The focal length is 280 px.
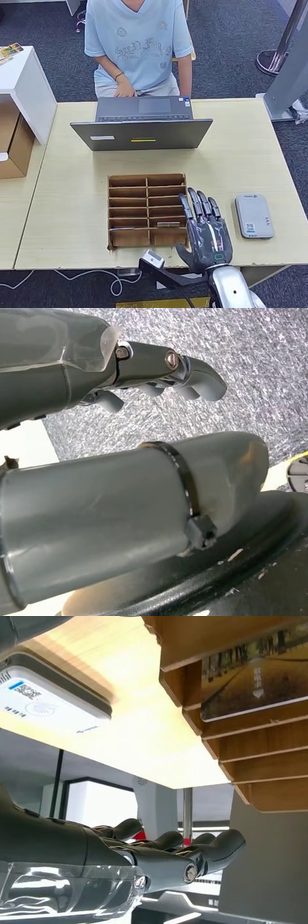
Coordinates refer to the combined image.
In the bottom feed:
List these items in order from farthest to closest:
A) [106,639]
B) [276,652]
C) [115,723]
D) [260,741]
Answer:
[115,723] → [106,639] → [260,741] → [276,652]

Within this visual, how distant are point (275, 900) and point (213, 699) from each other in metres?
0.253

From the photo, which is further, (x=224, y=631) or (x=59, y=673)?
(x=59, y=673)

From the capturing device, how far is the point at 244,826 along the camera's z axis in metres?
0.353

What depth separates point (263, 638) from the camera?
0.123 meters

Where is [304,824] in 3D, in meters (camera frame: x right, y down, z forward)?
(0.175, 0.063, 0.309)

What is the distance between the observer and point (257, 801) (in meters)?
0.227

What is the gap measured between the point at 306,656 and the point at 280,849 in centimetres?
25.9

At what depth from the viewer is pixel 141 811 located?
1.614 m

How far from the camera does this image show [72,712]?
13.07 inches

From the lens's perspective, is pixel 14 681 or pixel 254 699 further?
pixel 14 681

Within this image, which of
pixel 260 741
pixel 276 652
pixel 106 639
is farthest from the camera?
pixel 106 639

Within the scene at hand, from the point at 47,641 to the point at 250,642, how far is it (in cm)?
21.5

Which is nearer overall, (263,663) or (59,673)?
(263,663)

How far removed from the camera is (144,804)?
161.5 cm

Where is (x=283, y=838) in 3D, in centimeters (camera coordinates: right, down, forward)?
(15.2, 8.1, 31.4)

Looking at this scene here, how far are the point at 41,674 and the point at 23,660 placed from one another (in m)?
0.020

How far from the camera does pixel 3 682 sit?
28.4 cm

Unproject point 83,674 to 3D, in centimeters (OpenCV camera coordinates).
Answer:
(-7.7, -10.5, 31.3)

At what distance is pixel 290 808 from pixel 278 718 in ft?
0.287

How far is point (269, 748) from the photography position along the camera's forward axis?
0.595 ft

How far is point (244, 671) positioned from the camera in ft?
0.410

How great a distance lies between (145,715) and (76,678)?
10.5 cm
